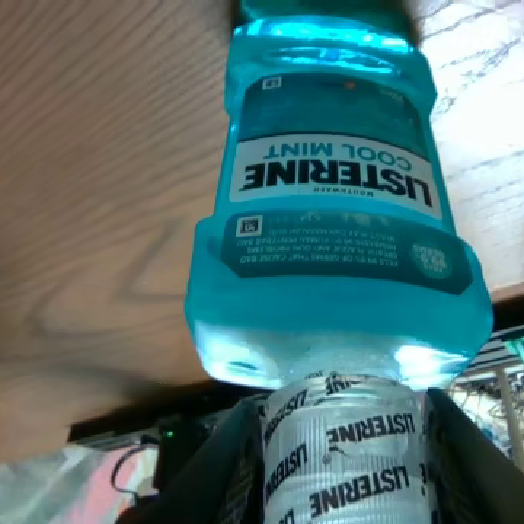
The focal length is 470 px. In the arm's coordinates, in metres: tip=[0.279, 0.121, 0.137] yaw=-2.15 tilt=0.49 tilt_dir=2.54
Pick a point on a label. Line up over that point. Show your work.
Label: pixel (281, 242)
Going straight down, the gripper lands at: (330, 374)
Gap right in the image ≈ -0.012 m
Gap up in the image ≈ 0.014 m
Image right, in the arm's axes = (cos(yaw), sin(yaw)) = (cos(-2.15), sin(-2.15)) = (-0.547, -0.837)
Image up, in the arm's axes = (-sin(yaw), cos(yaw)) = (0.837, -0.547)
Move = gap right · image right + gap up · image up = -0.012 · (-0.547, -0.837) + 0.014 · (0.837, -0.547) = (0.018, 0.002) m
Target = tip + move = (0.279, 0.121) + (0.018, 0.002) = (0.297, 0.123) m
Length of the move = √(0.018² + 0.002²) = 0.018 m
Already lined up (within 0.02 m)? 0.018 < 0.02, so yes
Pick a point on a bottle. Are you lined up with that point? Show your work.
Bottle: pixel (336, 278)
Going straight down, the gripper lands at: (330, 374)
Gap right in the image ≈ 0.001 m
Gap up in the image ≈ 0.013 m
Image right, in the arm's axes = (cos(yaw), sin(yaw)) = (cos(-2.15), sin(-2.15)) = (-0.547, -0.837)
Image up, in the arm's axes = (-sin(yaw), cos(yaw)) = (0.837, -0.547)
Move = gap right · image right + gap up · image up = 0.001 · (-0.547, -0.837) + 0.013 · (0.837, -0.547) = (0.010, -0.008) m
Target = tip + move = (0.279, 0.121) + (0.010, -0.008) = (0.289, 0.113) m
Length of the move = √(0.010² + (-0.008)²) = 0.013 m
Lined up (within 0.02 m)? 0.013 < 0.02, so yes
